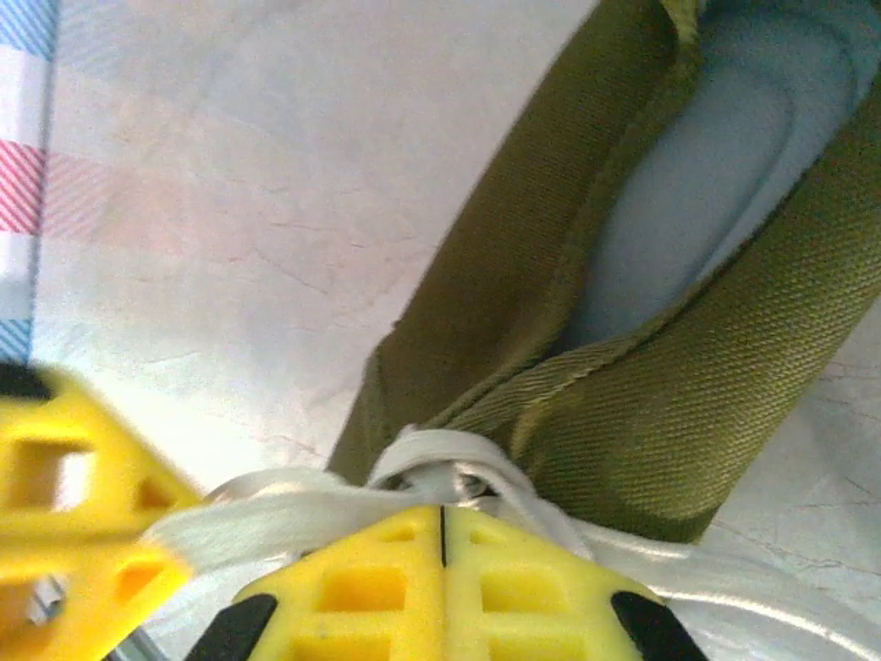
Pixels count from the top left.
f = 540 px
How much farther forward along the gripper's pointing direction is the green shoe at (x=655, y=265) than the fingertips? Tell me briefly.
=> Close to 4.8 centimeters.
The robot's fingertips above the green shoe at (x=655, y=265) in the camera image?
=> No.
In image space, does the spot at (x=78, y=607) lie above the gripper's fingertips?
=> No.
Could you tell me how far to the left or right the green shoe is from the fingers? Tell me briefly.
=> It's 4.8 centimeters to the right.
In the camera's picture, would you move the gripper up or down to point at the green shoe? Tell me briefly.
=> Shift up, then it points at the green shoe.
